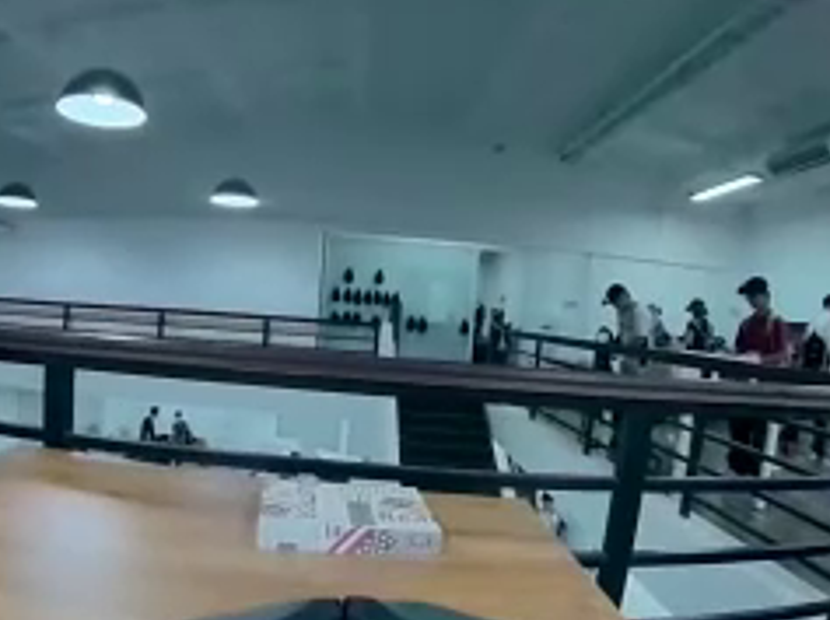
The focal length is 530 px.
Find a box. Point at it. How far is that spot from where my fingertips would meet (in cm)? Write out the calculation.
Where the fingertips would meet: at (384, 589), depth ≈ 11.0 cm
Box: at (351, 513), depth ≈ 75.5 cm
Ahead = object depth − fingertip depth = 75.5 − 11.0 = 64.5 cm
Right of the fingertips ≈ -0.2 cm
Down from the fingertips ≈ 19.1 cm
Total distance = √(ahead² + right² + down²) = √(64.5² + (-0.2)² + 19.1²) = 67.3 cm
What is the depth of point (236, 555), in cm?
67.7
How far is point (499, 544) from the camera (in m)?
0.76
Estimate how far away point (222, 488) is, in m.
0.92
